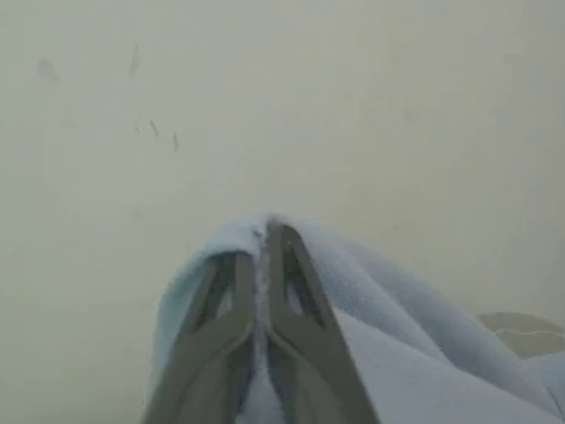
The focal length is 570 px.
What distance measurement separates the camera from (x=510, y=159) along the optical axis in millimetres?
680

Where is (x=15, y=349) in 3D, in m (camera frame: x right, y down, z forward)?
(-0.211, 0.109, 0.455)

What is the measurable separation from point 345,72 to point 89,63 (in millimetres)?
227

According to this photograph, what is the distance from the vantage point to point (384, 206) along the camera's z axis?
1.971ft

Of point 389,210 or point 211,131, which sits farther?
point 389,210

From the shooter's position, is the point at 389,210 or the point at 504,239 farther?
the point at 504,239

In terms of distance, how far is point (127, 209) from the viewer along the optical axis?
45.5 centimetres

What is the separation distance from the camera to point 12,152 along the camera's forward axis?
0.395 meters

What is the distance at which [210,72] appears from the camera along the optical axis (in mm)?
444

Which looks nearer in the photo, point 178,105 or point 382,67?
point 178,105

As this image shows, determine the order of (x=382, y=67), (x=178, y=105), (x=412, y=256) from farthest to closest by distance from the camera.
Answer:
1. (x=412, y=256)
2. (x=382, y=67)
3. (x=178, y=105)

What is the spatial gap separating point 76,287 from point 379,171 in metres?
0.305

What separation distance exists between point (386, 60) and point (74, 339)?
1.209ft

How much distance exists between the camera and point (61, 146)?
41.0cm

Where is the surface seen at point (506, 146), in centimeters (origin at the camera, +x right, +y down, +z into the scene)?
(26.2, -7.5, 66.6)

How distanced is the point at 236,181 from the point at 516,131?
0.363m

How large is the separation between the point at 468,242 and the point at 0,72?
0.544 m

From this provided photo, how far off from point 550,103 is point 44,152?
57.2 cm

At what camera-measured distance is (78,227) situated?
44.1 centimetres

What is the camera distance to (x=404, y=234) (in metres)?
0.633

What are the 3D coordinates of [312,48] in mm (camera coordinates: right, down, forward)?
(25, -140, 483)

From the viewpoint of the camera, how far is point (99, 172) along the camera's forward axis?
0.432 m

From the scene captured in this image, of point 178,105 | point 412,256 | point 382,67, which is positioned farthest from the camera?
point 412,256
